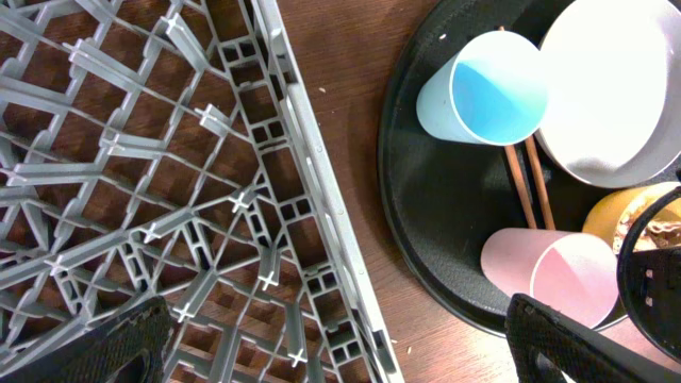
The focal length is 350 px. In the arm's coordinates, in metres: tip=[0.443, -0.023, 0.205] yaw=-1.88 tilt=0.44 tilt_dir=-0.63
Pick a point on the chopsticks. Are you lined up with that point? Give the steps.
Chopsticks: at (520, 186)
Spot straight below the gripper: (304, 221)
Offset right in the picture ≈ 0.208 m
Offset up in the picture ≈ 0.032 m
Picture right, in the arm's axes = (cos(yaw), sin(yaw)) = (cos(-1.88), sin(-1.88)) = (-0.304, -0.953)
Picture up, in the arm's axes = (-sin(yaw), cos(yaw)) = (0.953, -0.304)
Move = offset right × picture right + offset up × picture up = 0.208 × (-0.304, -0.953) + 0.032 × (0.953, -0.304) = (-0.033, -0.208) m
Goal = tip + move = (0.443, -0.023) + (-0.033, -0.208) = (0.410, -0.231) m
Length of the move = √((-0.033)² + (-0.208)²) = 0.211 m
Lined up (within 0.02 m)? 0.211 ≥ 0.02, so no
